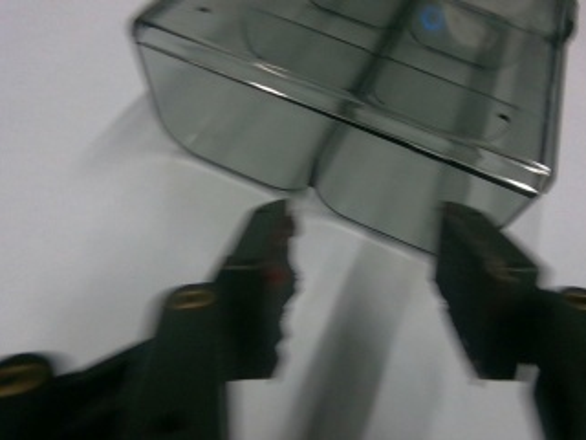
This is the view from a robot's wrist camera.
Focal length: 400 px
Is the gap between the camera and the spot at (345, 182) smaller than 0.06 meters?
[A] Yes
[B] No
[B] No
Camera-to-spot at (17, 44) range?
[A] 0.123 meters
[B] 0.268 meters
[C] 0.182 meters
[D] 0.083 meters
[C] 0.182 meters
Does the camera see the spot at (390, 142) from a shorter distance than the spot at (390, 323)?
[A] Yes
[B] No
[A] Yes
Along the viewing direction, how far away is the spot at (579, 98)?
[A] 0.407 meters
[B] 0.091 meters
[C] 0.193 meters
[C] 0.193 meters
